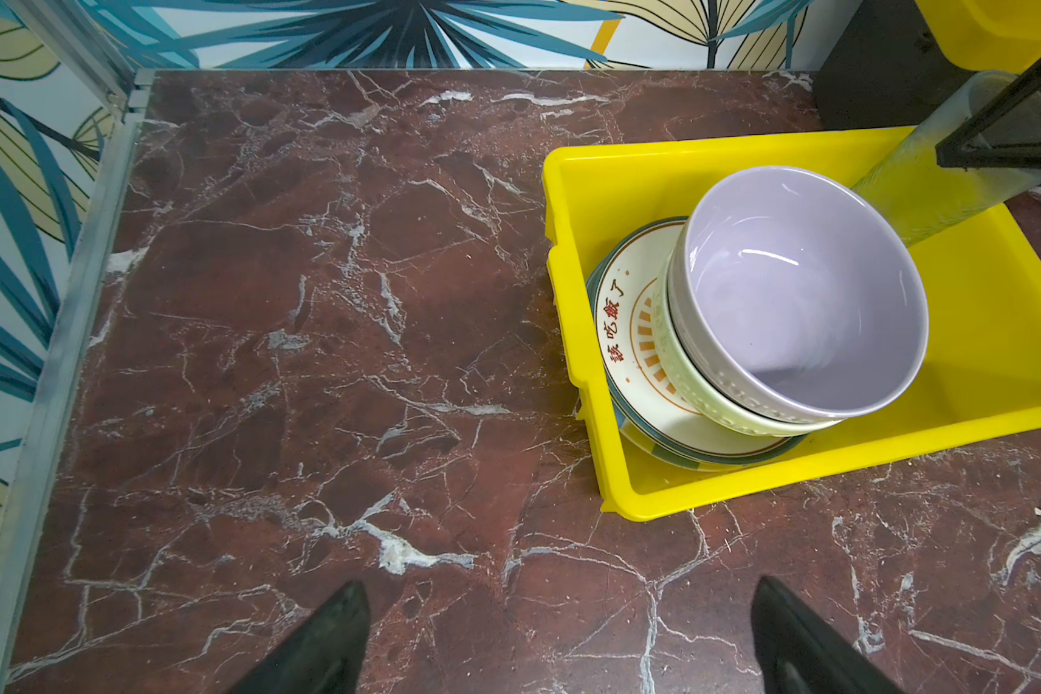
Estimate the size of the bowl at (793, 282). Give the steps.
Physical size: about 15.7 cm
Edges: (677, 244), (924, 355)
Size in the image = sqrt((924 - 677)^2 + (355 - 244)^2) = 271 px
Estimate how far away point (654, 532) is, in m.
0.312
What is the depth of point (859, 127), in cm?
43.1
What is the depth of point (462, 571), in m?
0.290
